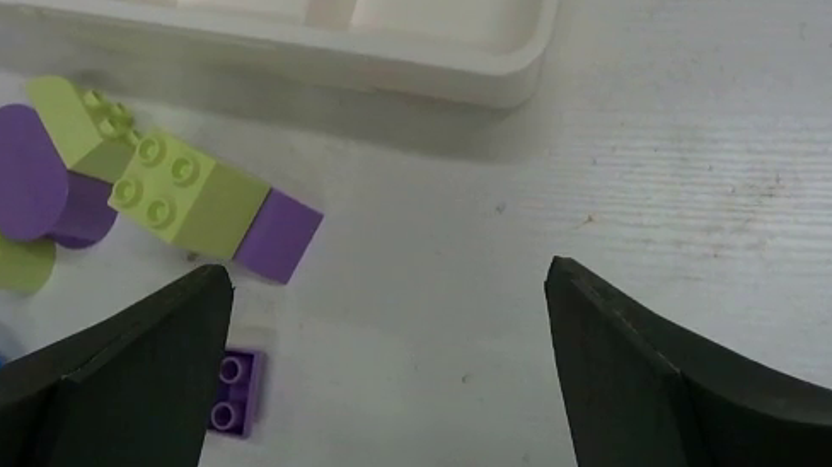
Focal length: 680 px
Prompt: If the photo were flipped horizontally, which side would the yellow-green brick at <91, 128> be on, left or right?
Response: right

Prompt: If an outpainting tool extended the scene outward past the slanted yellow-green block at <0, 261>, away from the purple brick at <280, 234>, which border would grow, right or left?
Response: left

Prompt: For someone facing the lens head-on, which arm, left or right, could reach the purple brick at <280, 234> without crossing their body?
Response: right

